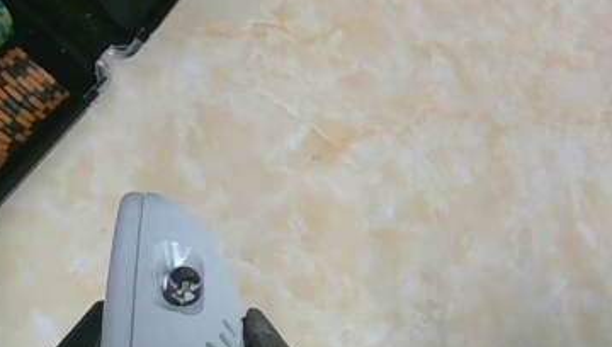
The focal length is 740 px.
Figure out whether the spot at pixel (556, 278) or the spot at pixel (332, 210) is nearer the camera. The spot at pixel (332, 210)
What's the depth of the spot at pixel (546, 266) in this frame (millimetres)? 598 mm
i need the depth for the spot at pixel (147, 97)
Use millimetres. 455 mm
